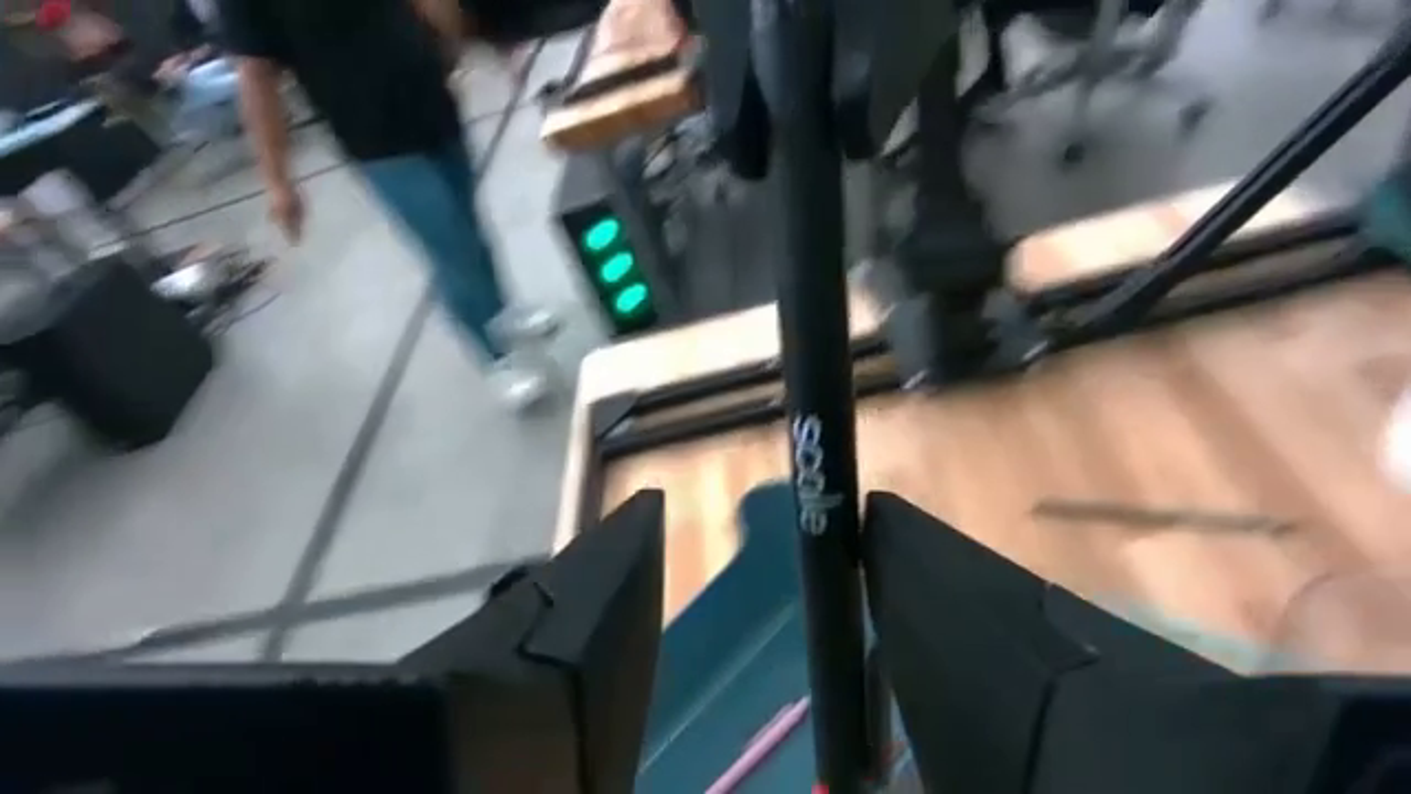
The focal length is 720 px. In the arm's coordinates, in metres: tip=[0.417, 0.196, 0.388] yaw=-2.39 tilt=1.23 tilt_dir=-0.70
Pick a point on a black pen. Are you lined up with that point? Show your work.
Black pen: pixel (814, 420)
Going straight down, the gripper lands: below the picture
Gap right in the picture ≈ 0.011 m
Gap up in the picture ≈ 0.003 m
Picture right, in the arm's axes = (cos(yaw), sin(yaw)) = (cos(-2.39), sin(-2.39)) = (-0.731, -0.683)
Picture up, in the arm's axes = (-sin(yaw), cos(yaw)) = (0.683, -0.731)
Move = gap right × picture right + gap up × picture up = 0.011 × (-0.731, -0.683) + 0.003 × (0.683, -0.731) = (-0.006, -0.010) m
Target = tip + move = (0.417, 0.196) + (-0.006, -0.010) = (0.411, 0.186) m
Length of the move = √((-0.006)² + (-0.010)²) = 0.012 m
Lined up (within 0.02 m)? 0.012 < 0.02, so yes
